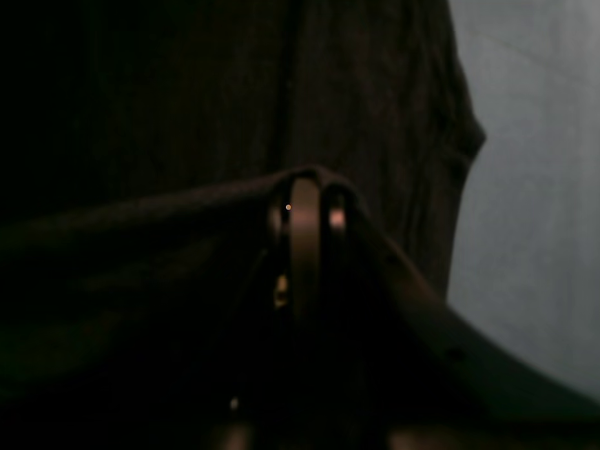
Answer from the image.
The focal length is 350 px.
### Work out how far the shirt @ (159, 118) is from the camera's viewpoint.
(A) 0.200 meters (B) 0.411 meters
(A)

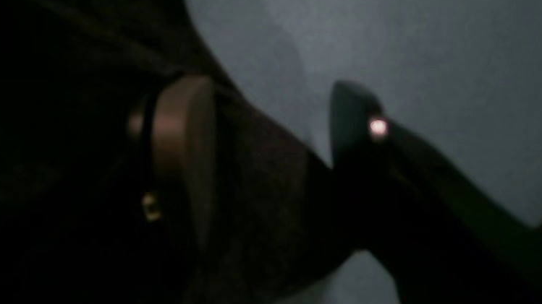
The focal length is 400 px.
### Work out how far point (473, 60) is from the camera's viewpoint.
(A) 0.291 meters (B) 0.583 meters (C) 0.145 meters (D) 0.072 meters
(C)

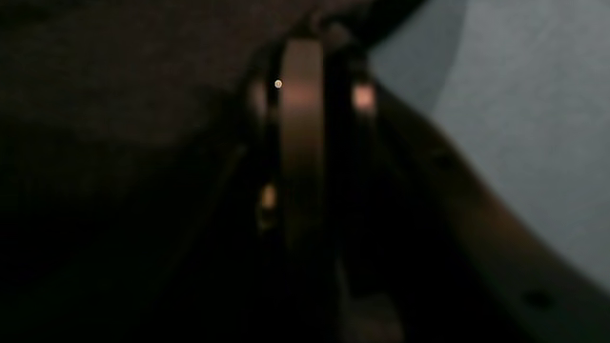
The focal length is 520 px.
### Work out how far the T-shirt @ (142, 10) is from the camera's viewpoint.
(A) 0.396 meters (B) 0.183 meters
(B)

